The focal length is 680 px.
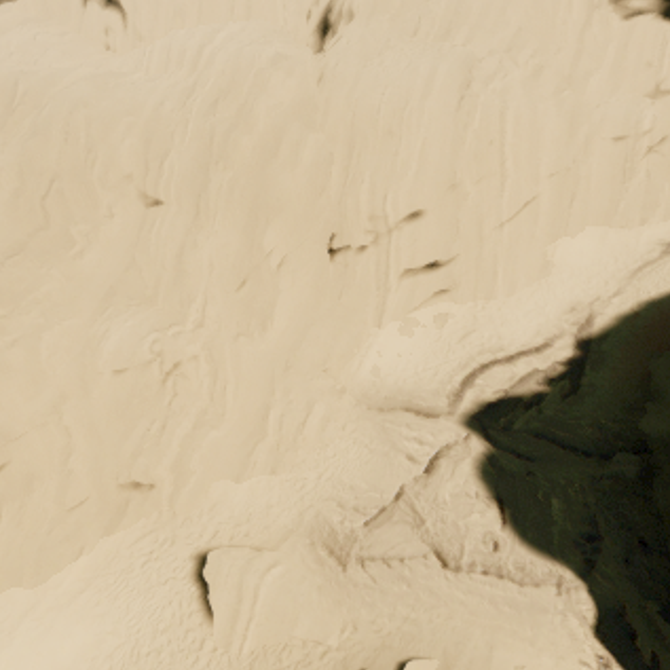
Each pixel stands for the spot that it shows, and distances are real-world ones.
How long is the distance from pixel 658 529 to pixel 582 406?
5625mm

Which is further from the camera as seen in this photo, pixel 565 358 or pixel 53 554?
pixel 565 358

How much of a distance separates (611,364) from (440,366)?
6473 mm

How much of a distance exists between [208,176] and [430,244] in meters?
10.6

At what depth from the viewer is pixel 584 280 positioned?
3413cm

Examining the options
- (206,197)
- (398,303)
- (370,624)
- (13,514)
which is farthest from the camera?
(398,303)

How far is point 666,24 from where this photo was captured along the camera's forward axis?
37075 millimetres

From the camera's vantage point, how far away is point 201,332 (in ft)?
88.3

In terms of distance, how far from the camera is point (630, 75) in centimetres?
3763

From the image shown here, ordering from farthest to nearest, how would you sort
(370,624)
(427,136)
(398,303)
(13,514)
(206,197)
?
(398,303) > (427,136) > (206,197) > (13,514) > (370,624)

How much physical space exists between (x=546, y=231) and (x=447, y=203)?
6.08 m

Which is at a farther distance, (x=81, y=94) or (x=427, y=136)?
(x=427, y=136)

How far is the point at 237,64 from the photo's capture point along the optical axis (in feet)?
96.3

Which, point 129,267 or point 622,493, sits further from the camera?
point 129,267

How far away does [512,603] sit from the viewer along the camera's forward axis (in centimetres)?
2233

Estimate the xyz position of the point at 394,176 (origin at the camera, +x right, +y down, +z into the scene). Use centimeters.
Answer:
(233, -695, 3049)

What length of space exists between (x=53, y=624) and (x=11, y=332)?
414 inches

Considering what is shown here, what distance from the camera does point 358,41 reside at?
3335 centimetres

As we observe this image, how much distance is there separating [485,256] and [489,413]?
27.5ft

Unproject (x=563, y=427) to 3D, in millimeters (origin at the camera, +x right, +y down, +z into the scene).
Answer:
(8144, 3426, 27515)

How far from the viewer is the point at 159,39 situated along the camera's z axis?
1354 inches

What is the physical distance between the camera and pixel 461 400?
95.8 ft

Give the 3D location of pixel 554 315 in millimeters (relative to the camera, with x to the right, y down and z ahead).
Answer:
(9440, -901, 32911)
